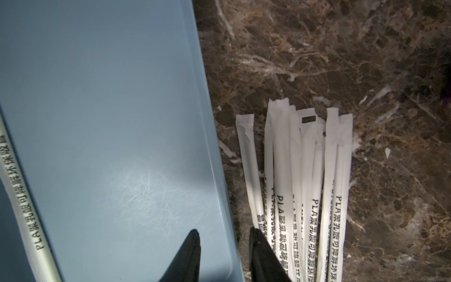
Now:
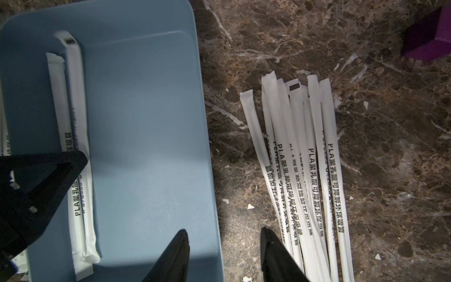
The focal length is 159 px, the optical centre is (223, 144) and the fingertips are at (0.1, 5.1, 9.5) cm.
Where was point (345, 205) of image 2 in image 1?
[342, 265]
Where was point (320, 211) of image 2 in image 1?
[313, 271]
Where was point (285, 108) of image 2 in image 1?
[293, 147]
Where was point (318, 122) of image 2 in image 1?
[330, 169]
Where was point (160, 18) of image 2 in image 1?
out of view
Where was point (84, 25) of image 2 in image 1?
out of view
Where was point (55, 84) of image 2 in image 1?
out of view
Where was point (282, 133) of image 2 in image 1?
[285, 179]
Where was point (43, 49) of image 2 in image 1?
out of view
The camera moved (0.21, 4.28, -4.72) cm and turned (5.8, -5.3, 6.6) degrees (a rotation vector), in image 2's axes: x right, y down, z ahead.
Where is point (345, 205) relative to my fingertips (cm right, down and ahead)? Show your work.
In image 1: (342, 265)
Lens distortion: small
With the camera's turn undone = (342, 265) rotated by (-5.8, 5.3, -6.6) degrees = (396, 287)
Disparity in y = 287 - 205 = 82 px
Pixels from centre = 287 - 144 = 143 px
Depth = (focal length * move down - pixels from centre * move ahead) / disparity = (159 * 4.28 - 143 * (-4.72)) / 82 = (680.52 - (-674.96)) / 82 = 1355.48 / 82 = 16.5 cm
Right of the camera: about 12.7 cm
Down from the camera: about 5.9 cm
Offset = (right, down, depth) - fingertips = (12.7, 5.9, 16.5) - (0.1, 5.1, 9.5) = (12.6, 0.8, 7.0) cm
If I closed now, would that point be between the fingertips? no
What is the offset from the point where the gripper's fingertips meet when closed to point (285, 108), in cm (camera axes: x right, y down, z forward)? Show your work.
In image 1: (293, 147)
Lens distortion: small
With the camera's turn undone = (293, 147) rotated by (-5.8, 5.3, -6.6) degrees = (313, 154)
Disparity in y = 154 - 108 = 46 px
Pixels from centre = 154 - 144 = 10 px
Depth = (focal length * move down - pixels from centre * move ahead) / disparity = (159 * 4.28 - 10 * (-4.72)) / 46 = (680.52 - (-47.2)) / 46 = 727.72 / 46 = 15.8 cm
Right of the camera: about 6.2 cm
Down from the camera: about -3.3 cm
Offset = (right, down, depth) - fingertips = (6.2, -3.3, 15.8) - (0.1, 5.1, 9.5) = (6.1, -8.4, 6.3) cm
If I closed now, would that point be between the fingertips? no
